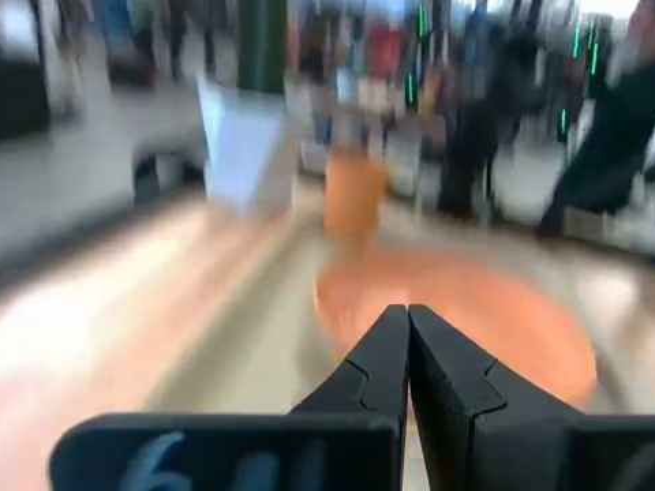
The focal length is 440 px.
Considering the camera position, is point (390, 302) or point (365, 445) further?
point (390, 302)

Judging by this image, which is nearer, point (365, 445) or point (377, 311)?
point (365, 445)

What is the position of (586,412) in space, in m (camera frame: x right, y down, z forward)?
(0.210, 0.136, 0.338)

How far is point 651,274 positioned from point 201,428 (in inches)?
31.57

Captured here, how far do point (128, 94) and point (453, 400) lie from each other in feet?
16.70

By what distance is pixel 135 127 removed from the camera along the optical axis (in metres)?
3.78

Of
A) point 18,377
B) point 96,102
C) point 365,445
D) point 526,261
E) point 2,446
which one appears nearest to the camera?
point 365,445

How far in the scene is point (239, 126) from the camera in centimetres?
53.9

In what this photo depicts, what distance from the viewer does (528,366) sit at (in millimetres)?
378

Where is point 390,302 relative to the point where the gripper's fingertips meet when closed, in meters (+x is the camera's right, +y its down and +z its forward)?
(0.044, 0.037, 0.335)

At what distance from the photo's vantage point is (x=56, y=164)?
111.43 inches

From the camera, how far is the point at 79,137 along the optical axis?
3.34m

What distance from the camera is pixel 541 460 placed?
0.04 m

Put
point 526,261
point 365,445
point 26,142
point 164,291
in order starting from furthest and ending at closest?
point 26,142
point 526,261
point 164,291
point 365,445

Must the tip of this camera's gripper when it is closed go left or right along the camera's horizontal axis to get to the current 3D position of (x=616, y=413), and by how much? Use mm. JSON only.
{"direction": "right", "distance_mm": 218}

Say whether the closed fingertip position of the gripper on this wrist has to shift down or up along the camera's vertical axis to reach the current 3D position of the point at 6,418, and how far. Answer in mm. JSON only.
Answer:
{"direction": "down", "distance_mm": 80}

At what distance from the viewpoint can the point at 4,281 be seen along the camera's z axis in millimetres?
384

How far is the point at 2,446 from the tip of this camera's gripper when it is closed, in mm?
263

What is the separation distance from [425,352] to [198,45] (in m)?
4.84

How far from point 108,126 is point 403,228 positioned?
3713mm

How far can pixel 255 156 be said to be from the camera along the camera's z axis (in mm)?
558

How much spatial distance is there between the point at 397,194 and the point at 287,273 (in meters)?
0.34

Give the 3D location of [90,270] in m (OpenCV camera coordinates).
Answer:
(-0.215, 0.023, 0.424)

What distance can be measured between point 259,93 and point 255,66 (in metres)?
0.03

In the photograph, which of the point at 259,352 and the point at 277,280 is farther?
the point at 277,280

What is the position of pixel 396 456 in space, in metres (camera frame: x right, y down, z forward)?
(0.006, 0.018, 0.037)

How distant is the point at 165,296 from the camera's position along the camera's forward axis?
15.99 inches
